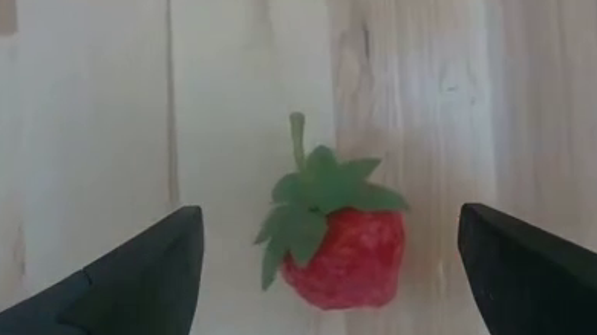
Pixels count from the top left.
* **the surface at (95,299) to the surface at (204,266) dist (cm):** 7.3
* **depth at the surface at (417,299) (cm):** 13.9
* **farther from lens, the surface at (512,87) or the surface at (95,299):** surface at (512,87)
